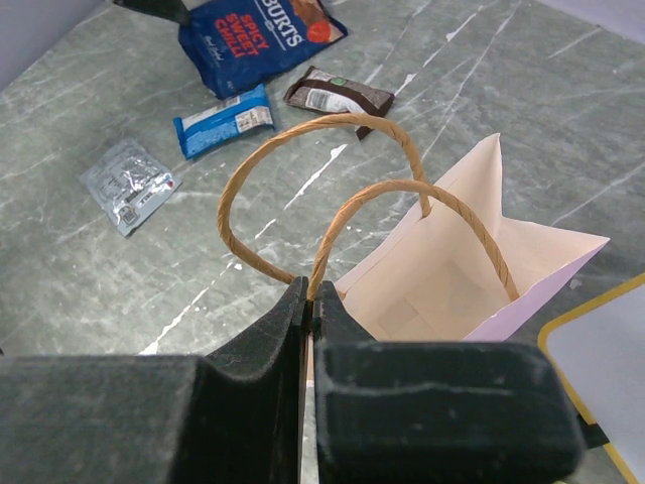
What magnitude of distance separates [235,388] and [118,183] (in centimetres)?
50.3

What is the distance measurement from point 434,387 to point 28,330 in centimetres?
54.5

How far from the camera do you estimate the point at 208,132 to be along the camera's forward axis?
1.512 ft

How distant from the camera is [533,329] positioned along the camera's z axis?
33.4 centimetres

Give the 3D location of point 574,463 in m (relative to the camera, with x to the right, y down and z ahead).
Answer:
(0.020, 0.019, 0.033)

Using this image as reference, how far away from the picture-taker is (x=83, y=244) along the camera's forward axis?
0.468 metres

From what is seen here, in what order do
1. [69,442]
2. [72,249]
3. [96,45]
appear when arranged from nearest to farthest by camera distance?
[69,442] → [72,249] → [96,45]

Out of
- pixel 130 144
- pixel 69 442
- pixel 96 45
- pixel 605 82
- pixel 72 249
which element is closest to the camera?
pixel 69 442

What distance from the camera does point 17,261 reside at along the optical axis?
481mm

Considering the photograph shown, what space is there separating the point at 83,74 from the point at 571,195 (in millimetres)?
655

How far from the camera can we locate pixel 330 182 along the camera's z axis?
0.425 metres

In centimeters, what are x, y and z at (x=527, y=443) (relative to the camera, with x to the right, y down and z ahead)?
(1.6, 1.7, 3.2)

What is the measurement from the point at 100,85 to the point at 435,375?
662 mm

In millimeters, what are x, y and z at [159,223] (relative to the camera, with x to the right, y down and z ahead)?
(-196, -18, 454)

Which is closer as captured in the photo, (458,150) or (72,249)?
(458,150)

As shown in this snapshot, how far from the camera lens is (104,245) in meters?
0.460

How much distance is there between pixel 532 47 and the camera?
429mm

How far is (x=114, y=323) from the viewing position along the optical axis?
42.2 cm

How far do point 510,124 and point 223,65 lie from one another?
1.119 ft

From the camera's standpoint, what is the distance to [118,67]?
0.562 metres

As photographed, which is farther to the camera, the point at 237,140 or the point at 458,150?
the point at 237,140

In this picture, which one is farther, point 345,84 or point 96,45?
point 96,45

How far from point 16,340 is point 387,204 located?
0.440m
